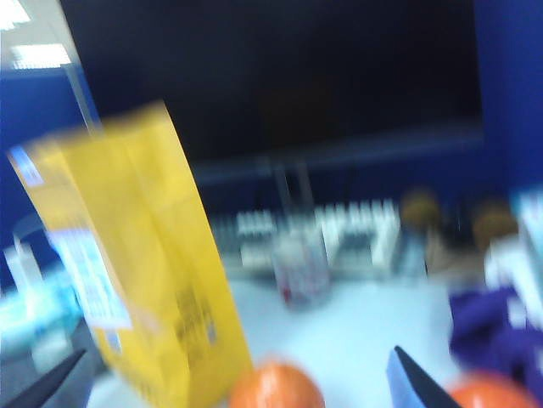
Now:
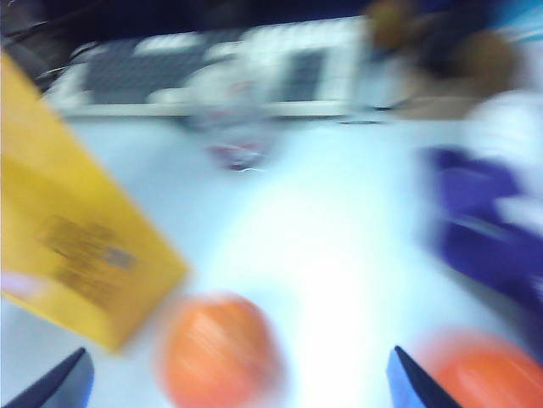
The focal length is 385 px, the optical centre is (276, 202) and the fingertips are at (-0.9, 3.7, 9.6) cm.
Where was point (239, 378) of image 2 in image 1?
out of view
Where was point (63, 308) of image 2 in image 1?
[167, 355]
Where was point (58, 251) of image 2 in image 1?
[181, 307]
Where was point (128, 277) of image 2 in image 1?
[211, 350]
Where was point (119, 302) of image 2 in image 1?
[200, 367]
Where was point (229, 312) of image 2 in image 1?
[287, 369]
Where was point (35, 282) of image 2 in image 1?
[161, 325]
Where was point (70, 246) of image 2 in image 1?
[188, 307]
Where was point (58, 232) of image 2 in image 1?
[185, 294]
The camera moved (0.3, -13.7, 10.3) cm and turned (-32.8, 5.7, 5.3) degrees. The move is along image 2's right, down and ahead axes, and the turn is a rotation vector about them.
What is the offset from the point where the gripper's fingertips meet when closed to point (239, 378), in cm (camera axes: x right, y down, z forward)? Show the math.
Match in image 1: out of view, so can't triangulate
Depth by eye: about 22.3 cm
Right of the camera = (x - centre x) * depth / focal length = (239 - 276) * 22.3 / 385 = -2.1 cm
Down from the camera = (y - centre y) * depth / focal length = (378 - 202) * 22.3 / 385 = 10.2 cm
From the fingertips = (right, down, depth) - fingertips = (-2.1, 10.2, 22.3) - (-0.9, 3.7, 9.6) = (-1.2, 6.5, 12.7) cm
Would the fingertips close on that exact spot? no
